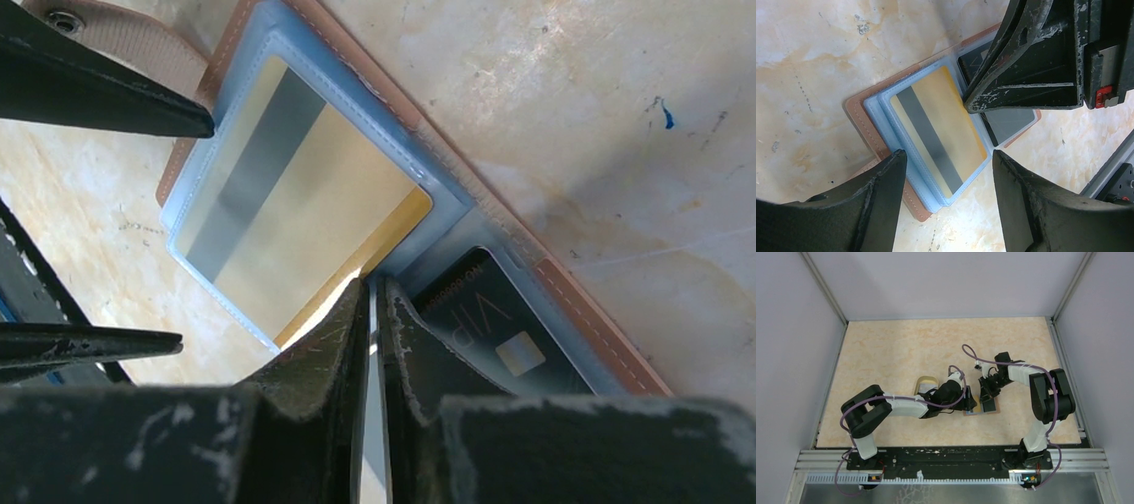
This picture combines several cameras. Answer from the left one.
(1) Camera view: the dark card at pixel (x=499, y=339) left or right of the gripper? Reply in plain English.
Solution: With the gripper as reference, the dark card at pixel (x=499, y=339) sits to the right.
